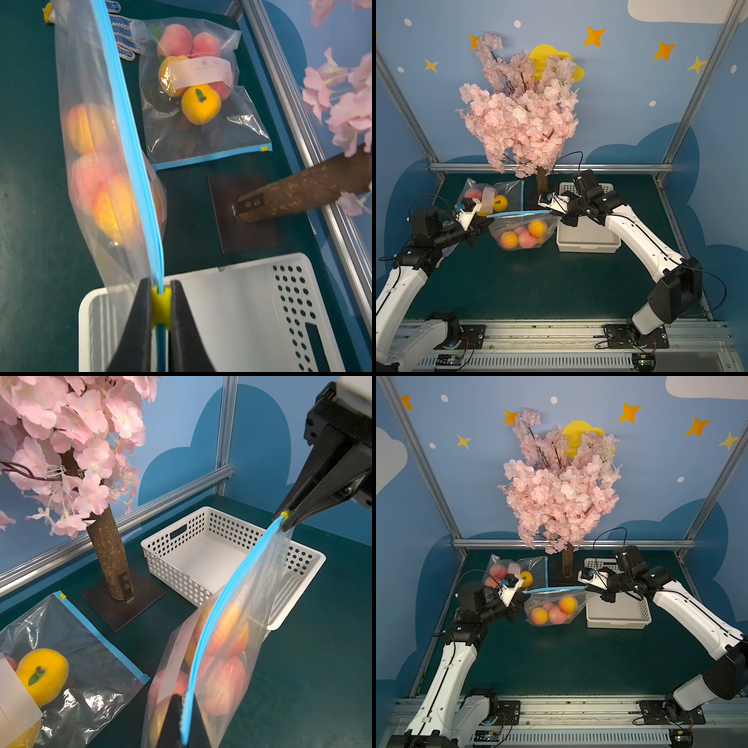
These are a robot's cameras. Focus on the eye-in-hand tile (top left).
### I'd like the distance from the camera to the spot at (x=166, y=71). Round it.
16 inches

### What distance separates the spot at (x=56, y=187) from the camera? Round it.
12 inches

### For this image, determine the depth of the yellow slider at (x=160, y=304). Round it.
3 inches

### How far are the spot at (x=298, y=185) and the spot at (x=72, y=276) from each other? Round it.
14 inches

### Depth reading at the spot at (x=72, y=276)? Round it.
11 inches

